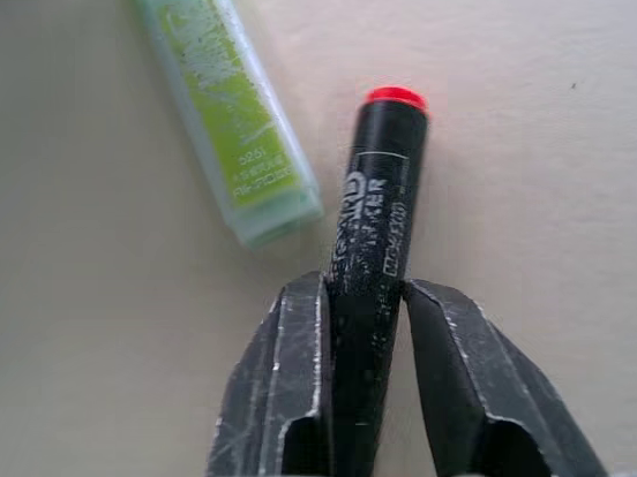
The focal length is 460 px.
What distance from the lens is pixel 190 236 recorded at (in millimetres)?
123

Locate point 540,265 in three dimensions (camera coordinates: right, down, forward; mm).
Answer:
(58, 7, 117)

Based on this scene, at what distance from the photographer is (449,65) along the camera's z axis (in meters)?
0.131

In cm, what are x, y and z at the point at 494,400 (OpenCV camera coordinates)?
(2.4, 2.2, 6.1)

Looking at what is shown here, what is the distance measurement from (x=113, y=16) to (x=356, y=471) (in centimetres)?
14.6

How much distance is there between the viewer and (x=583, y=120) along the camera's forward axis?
0.125 m

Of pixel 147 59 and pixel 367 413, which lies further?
pixel 147 59

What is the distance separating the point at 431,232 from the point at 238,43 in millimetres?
73

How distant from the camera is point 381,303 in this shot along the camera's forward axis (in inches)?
3.80

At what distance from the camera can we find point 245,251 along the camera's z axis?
12.1cm

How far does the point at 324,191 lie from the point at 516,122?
0.058 metres

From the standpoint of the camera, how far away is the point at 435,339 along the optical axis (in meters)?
0.077

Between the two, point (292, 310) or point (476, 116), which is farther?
point (476, 116)

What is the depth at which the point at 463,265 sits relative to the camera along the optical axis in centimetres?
11.9

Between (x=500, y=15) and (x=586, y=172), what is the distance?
54 millimetres

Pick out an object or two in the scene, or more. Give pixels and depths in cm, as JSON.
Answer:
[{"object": "red marker", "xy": [375, 212], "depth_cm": 10.0}]

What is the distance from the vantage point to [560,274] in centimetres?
11.6
